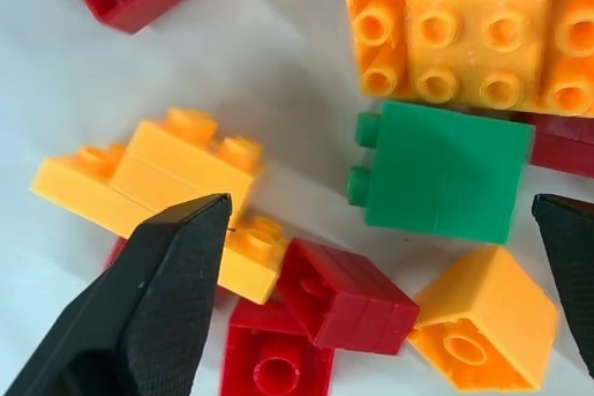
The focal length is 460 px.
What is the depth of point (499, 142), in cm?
11.1
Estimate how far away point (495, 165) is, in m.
0.11
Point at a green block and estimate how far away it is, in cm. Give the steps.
Location: (442, 177)
Endpoints: (373, 162), (517, 185)
Apparent size = √((517 − 373)² + (185 − 162)²) = 146 px
True size ≈ 3.6 cm
Depth = focal length × true size ÷ apparent size = 460 × 3.6 ÷ 146 = 11.3 cm
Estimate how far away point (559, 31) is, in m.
0.10
